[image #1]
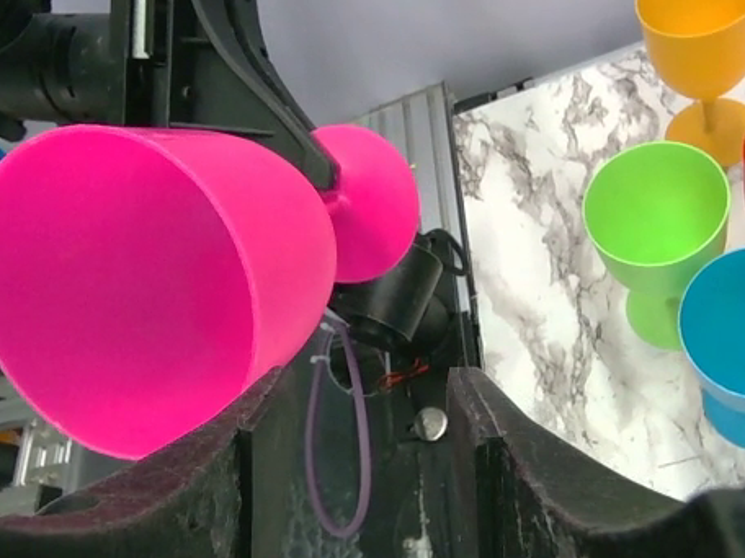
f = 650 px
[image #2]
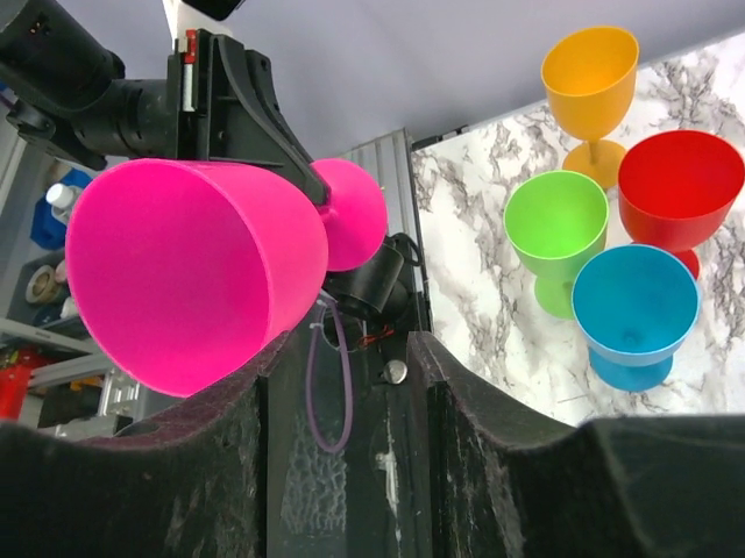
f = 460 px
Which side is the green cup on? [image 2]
right

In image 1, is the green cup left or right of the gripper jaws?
right

